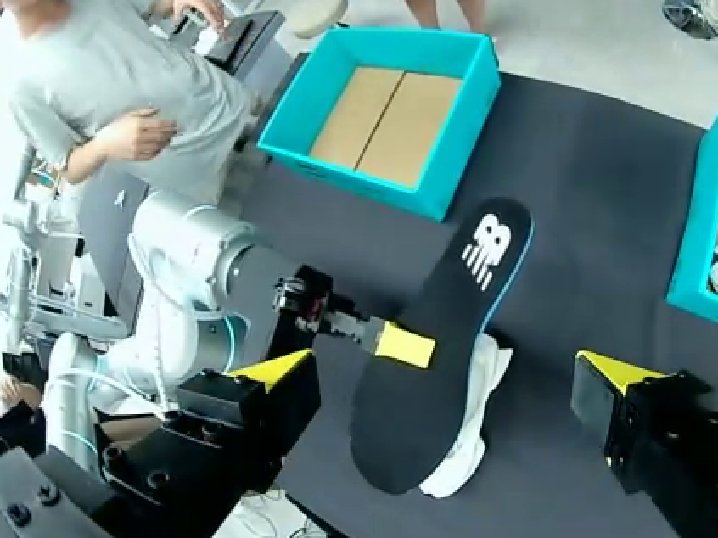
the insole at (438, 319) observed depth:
261 millimetres
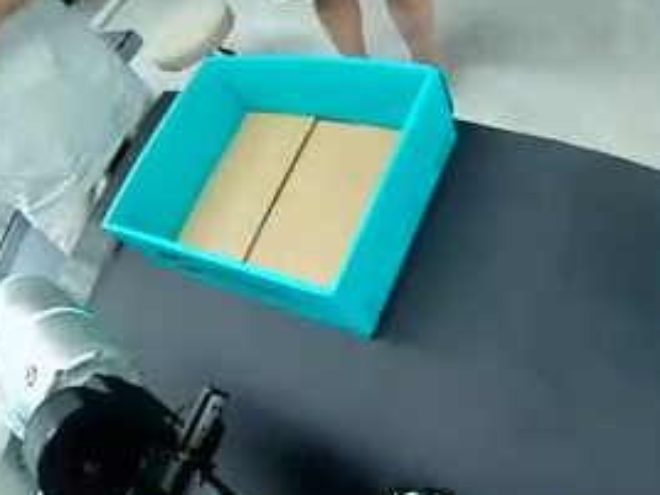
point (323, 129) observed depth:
766 millimetres
